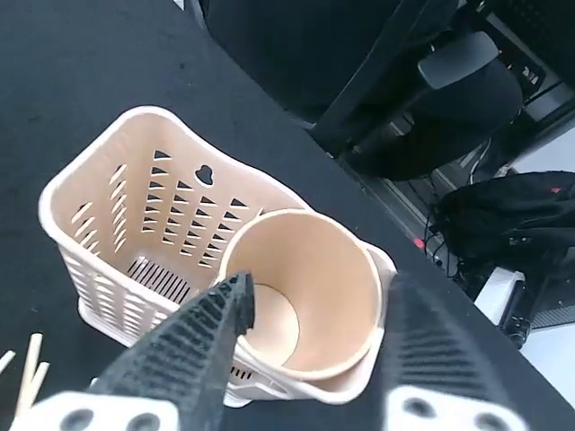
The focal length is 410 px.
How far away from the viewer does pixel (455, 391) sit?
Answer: It's about 8.0 cm away.
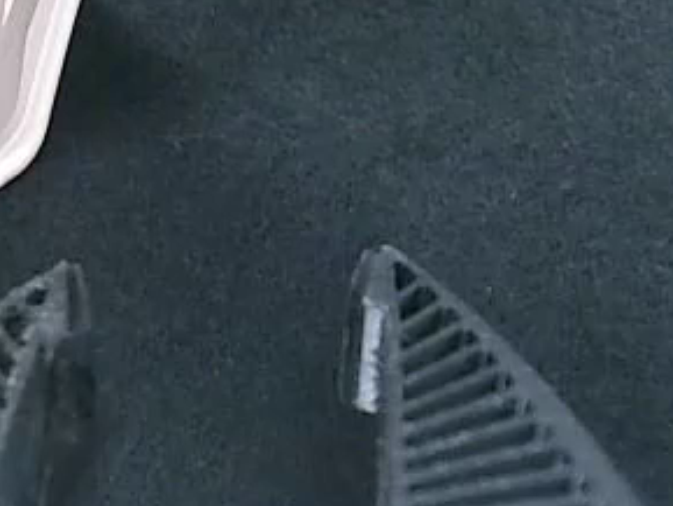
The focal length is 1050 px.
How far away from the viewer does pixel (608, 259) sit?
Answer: It's about 21.5 cm away.
